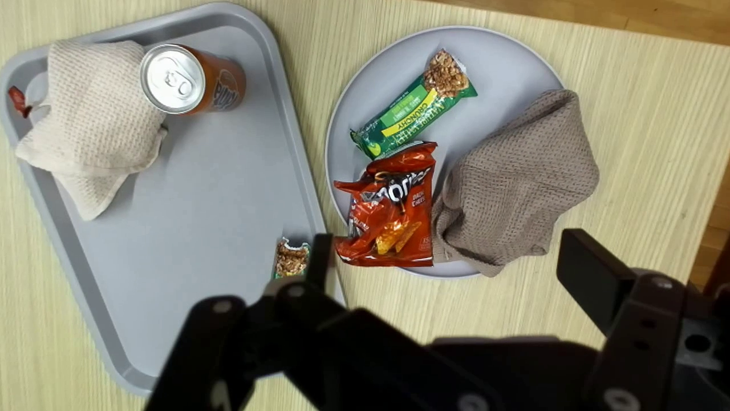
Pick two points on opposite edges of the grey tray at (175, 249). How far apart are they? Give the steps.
Real size ~ 30.6 cm
Edge pixels: (52, 241), (300, 135)
Size in pixels = sqrt((300 - 52)**2 + (241 - 135)**2) = 270 px
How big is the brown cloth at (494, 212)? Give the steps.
Real size ~ 19.7 cm
Edge pixels: (436, 261), (586, 136)
Size in pixels = sqrt((586 - 436)**2 + (261 - 136)**2) = 195 px
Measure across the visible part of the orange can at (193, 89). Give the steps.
Real size ~ 5.1 cm
Edge pixels: (193, 48), (193, 113)
Size in pixels = 113 - 48 = 65 px
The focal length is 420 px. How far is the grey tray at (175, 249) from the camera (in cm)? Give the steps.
Depth = focal length * real size / size in pixels = 420 * 30.6 / 270 = 47.6 cm
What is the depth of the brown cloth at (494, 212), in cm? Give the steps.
Depth = focal length * real size / size in pixels = 420 * 19.7 / 195 = 42.4 cm
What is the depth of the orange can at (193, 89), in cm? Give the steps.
Depth = focal length * real size / size in pixels = 420 * 5.1 / 65 = 33.0 cm
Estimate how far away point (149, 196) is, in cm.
46.6
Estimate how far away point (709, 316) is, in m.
0.107
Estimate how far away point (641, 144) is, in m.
0.441
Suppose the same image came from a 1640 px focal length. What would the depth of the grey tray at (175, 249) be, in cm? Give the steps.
Depth = focal length * real size / size in pixels = 1640 * 30.6 / 270 = 185.9 cm
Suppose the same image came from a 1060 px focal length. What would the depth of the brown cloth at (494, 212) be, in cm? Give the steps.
Depth = focal length * real size / size in pixels = 1060 * 19.7 / 195 = 107.1 cm
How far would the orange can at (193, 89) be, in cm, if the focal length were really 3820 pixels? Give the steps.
Depth = focal length * real size / size in pixels = 3820 * 5.1 / 65 = 299.7 cm
